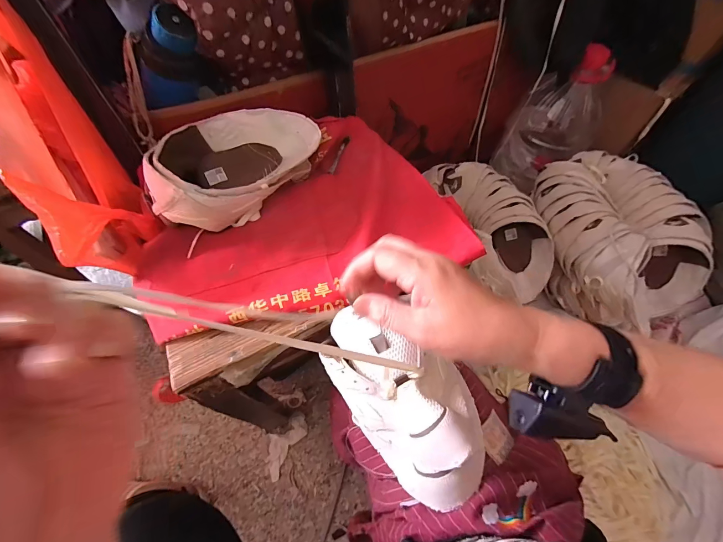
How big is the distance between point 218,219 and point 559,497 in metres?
0.513

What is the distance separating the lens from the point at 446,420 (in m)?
0.307

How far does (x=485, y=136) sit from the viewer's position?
0.996 m

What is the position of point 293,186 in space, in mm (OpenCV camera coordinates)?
(-107, -133, 508)

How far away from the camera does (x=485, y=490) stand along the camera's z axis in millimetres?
320

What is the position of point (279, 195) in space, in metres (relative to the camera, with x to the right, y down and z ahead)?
(-0.125, -0.116, 0.496)

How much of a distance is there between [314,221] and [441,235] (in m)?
0.180

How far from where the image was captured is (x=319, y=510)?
2.231ft

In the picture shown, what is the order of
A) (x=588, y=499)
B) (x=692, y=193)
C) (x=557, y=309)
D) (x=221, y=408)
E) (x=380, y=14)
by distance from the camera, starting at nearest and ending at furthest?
(x=221, y=408) → (x=380, y=14) → (x=588, y=499) → (x=557, y=309) → (x=692, y=193)

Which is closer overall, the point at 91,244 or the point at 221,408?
the point at 91,244

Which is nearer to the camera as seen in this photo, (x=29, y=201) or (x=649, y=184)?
(x=29, y=201)

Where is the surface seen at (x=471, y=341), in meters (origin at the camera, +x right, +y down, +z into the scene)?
(0.075, 0.048, 0.221)

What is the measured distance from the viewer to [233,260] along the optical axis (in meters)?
0.445

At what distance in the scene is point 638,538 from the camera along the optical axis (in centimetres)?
60.9

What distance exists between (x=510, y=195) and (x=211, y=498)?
0.936 meters

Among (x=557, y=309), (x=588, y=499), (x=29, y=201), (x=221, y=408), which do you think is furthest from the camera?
(x=557, y=309)

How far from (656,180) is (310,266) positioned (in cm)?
86.1

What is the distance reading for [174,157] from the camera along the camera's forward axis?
0.481m

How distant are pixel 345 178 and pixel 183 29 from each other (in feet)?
0.904

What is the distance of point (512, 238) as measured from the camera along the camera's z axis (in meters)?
0.784

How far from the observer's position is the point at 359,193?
1.601 ft

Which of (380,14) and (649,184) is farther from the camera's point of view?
(649,184)

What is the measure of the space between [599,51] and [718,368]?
2.635ft
